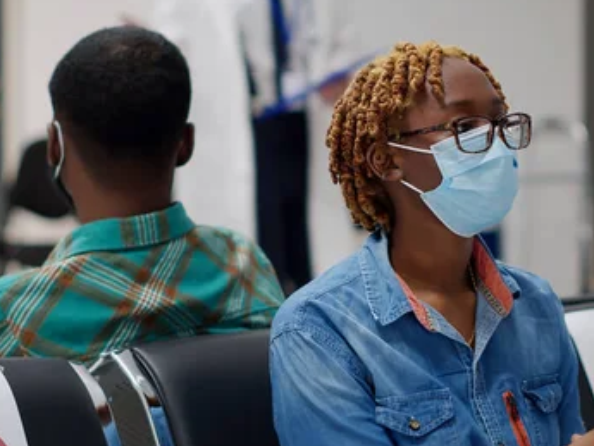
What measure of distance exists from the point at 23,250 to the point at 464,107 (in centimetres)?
275

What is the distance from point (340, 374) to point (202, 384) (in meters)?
0.19

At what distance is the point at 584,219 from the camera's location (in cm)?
525

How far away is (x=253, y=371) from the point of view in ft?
5.09

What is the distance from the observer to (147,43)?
1.70m

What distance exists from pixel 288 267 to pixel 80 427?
9.57ft

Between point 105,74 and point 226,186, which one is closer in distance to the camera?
point 105,74

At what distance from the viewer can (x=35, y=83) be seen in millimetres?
6228

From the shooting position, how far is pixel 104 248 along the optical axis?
1.64 m

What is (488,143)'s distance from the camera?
59.6 inches

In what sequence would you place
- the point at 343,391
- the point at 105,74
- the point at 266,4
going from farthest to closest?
the point at 266,4, the point at 105,74, the point at 343,391

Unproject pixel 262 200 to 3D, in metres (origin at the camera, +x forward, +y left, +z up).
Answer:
(4.32, 0.11, 0.07)

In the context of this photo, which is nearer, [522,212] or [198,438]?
[198,438]

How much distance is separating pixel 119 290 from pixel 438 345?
41 cm

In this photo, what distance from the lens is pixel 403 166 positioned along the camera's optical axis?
1525 millimetres

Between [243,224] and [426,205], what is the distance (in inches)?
110

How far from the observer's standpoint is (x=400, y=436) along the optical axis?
1425 millimetres

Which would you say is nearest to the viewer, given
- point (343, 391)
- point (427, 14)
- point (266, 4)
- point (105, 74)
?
point (343, 391)

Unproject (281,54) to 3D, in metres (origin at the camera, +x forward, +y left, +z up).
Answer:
(4.25, 0.05, 0.54)

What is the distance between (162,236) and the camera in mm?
1685

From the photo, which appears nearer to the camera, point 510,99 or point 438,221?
point 438,221

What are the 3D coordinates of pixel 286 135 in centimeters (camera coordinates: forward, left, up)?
(428, 3, 28)

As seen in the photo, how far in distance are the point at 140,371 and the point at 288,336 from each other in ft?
0.64
